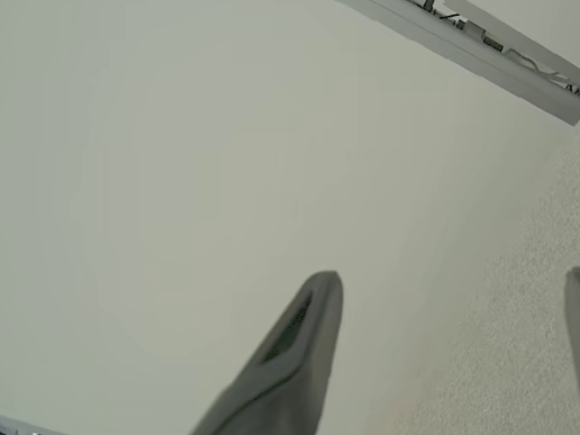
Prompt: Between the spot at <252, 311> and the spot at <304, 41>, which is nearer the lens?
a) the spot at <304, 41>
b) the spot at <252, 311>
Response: a

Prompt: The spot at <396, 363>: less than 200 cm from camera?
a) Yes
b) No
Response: a

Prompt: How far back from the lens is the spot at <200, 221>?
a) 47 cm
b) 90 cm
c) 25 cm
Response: b

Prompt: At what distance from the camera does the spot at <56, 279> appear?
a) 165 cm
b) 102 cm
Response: b

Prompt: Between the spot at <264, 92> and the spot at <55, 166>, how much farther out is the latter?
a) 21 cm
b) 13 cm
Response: b

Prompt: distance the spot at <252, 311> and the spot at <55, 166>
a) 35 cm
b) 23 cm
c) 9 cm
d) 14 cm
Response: a

